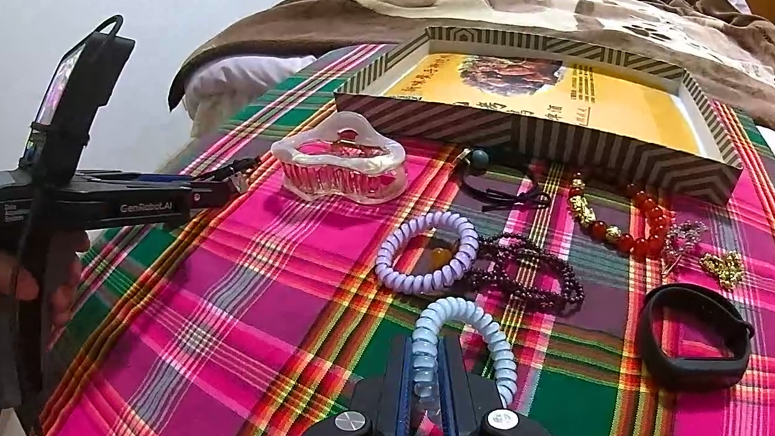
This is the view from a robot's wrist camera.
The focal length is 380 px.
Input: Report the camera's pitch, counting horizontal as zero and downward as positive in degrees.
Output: about 42°
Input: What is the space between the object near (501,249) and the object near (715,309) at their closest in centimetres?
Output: about 3.1 cm
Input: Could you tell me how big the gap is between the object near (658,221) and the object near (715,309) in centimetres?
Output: about 3.5 cm
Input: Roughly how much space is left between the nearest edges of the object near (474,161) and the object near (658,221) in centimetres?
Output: about 1.3 cm
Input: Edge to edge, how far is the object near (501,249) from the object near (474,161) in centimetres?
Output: about 2.4 cm
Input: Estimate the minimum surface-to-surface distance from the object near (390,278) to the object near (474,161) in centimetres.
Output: about 3.1 cm
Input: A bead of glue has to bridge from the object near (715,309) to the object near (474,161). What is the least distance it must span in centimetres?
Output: about 9.0 cm
